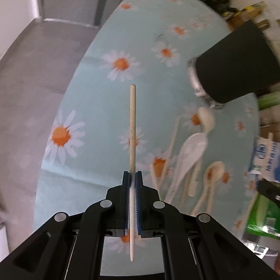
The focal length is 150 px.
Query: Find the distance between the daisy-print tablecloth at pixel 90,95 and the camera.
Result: approximately 6.9 inches
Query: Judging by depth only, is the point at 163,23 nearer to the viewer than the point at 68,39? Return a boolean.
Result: true
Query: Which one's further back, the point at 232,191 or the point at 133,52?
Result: the point at 232,191
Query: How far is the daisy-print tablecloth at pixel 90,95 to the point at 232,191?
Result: approximately 12.7 inches
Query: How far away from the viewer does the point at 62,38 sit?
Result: approximately 39.5 inches
